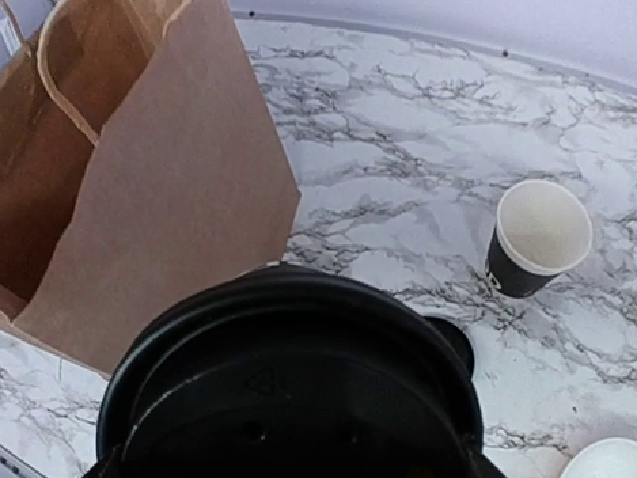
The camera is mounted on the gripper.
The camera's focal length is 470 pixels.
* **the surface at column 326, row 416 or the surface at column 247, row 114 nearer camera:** the surface at column 326, row 416
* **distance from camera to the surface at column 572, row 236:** 15.1 inches
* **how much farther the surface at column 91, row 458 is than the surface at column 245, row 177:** 2.7 inches
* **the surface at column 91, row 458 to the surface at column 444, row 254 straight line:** 16.9 inches
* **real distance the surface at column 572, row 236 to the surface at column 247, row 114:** 11.8 inches
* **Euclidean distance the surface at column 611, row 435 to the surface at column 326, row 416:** 17.7 inches
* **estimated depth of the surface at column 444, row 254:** 19.0 inches
